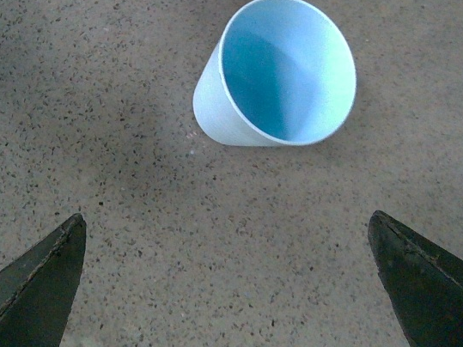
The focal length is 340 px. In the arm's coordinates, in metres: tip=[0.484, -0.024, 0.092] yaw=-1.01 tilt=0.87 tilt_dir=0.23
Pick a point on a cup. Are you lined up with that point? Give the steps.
Cup: at (219, 111)
Going straight down, the gripper lands at: (135, 232)
Gap right in the image ≈ 0.026 m
Gap up in the image ≈ 0.060 m
Image right, in the arm's axes = (cos(yaw), sin(yaw)) = (cos(-1.01), sin(-1.01)) = (0.532, -0.847)
Image up, in the arm's axes = (-sin(yaw), cos(yaw)) = (0.847, 0.532)
Move = gap right × image right + gap up × image up = 0.026 × (0.532, -0.847) + 0.060 × (0.847, 0.532) = (0.065, 0.010) m
Goal = tip + move = (0.484, -0.024) + (0.065, 0.010) = (0.549, -0.014) m
Distance to move = √(0.065² + 0.010²) = 0.066 m
Lined up (within 0.02 m)? 0.066 ≥ 0.02, so no
